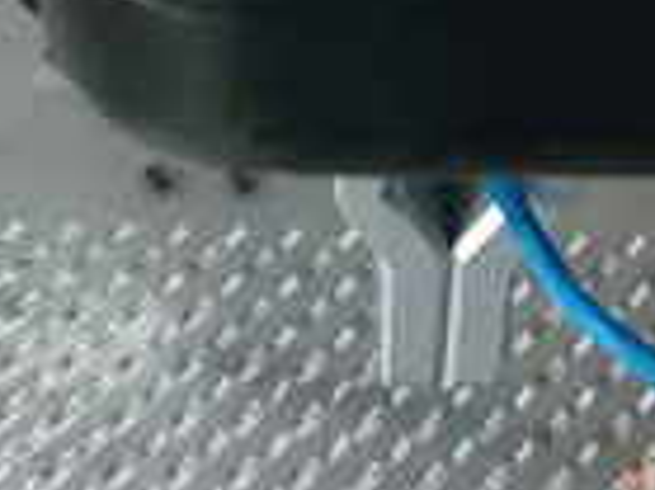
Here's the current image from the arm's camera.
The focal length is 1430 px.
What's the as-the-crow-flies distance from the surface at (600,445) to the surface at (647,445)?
1.5 centimeters.
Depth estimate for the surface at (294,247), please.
50.4 centimeters.
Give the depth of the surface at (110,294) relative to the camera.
49.9 centimeters.
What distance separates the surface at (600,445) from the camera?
45.8 centimeters.
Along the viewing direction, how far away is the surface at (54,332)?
49.1 centimeters.
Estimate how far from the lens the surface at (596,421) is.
46.3 centimeters.
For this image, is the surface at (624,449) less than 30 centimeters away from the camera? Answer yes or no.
No.
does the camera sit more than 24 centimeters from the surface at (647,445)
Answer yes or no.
Yes.
